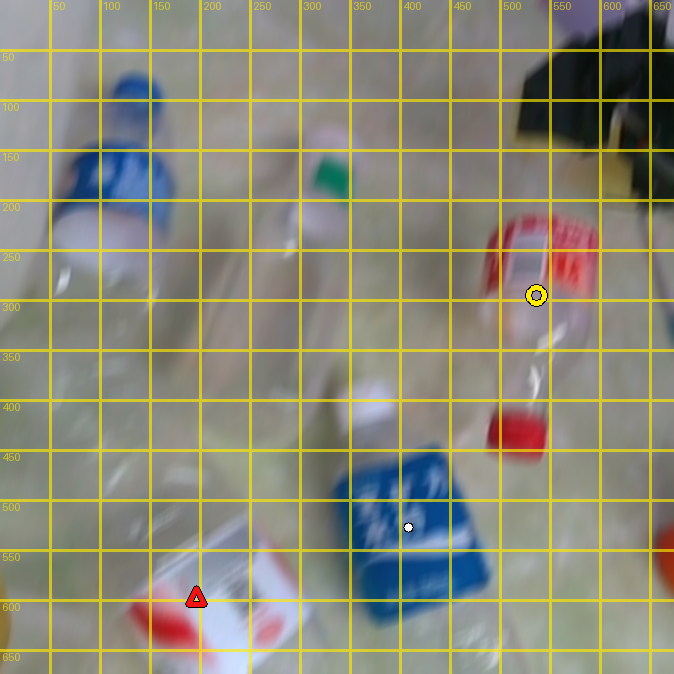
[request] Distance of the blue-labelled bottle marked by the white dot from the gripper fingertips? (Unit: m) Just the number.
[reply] 0.221
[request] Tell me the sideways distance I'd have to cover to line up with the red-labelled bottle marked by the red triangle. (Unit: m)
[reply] left: 0.055
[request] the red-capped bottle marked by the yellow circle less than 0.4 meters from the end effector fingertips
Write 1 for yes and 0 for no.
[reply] 1
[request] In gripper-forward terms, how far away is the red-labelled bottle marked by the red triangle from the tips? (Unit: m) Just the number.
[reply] 0.108
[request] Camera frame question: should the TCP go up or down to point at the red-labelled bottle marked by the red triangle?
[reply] down
